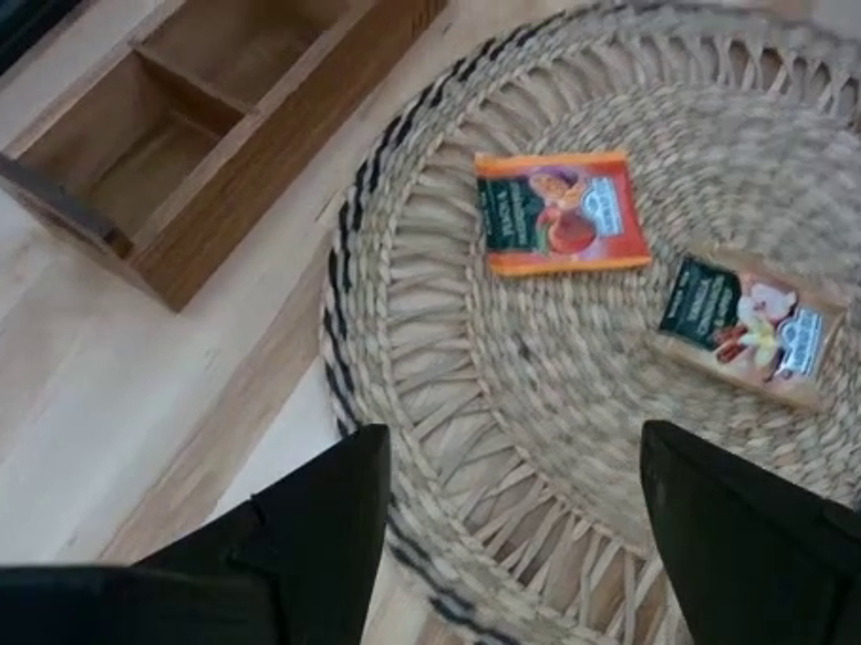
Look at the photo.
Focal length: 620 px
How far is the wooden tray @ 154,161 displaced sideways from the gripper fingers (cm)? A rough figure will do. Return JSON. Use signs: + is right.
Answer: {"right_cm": -16}
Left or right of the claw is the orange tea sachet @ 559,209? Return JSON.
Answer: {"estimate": "right"}
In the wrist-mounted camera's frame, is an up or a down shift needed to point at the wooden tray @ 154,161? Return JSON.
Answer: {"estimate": "up"}
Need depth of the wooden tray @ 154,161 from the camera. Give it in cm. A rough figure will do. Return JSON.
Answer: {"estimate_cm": 29}
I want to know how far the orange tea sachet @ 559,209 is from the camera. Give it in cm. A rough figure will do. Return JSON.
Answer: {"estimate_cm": 29}
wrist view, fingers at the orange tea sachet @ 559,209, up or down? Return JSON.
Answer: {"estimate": "up"}
